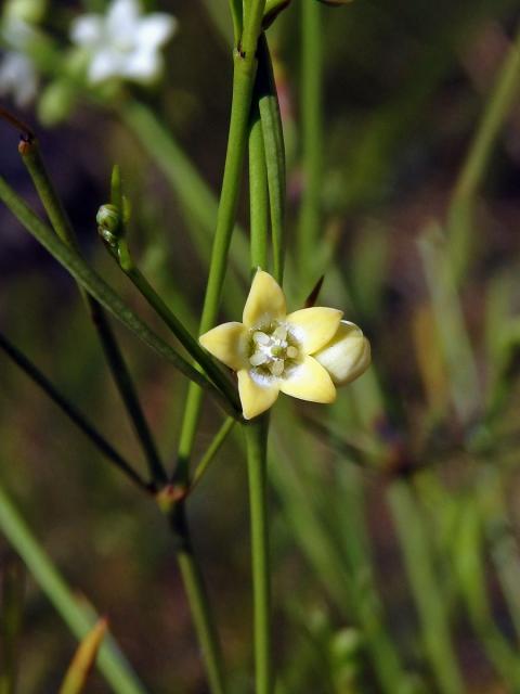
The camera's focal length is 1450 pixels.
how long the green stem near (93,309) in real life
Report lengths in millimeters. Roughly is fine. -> 26 mm
